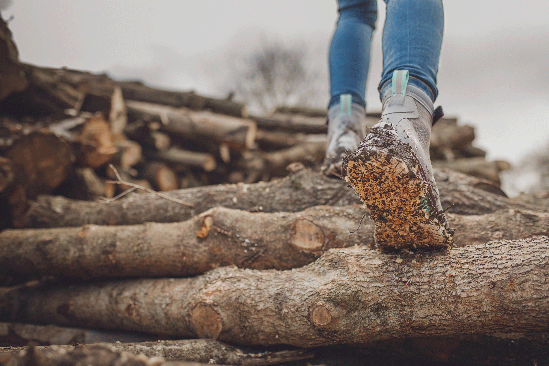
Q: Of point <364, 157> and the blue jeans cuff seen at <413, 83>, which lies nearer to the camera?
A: That would be point <364, 157>.
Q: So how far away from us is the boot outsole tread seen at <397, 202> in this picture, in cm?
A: Roughly 61.6 cm from the viewpoint.
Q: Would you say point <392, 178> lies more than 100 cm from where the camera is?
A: No.
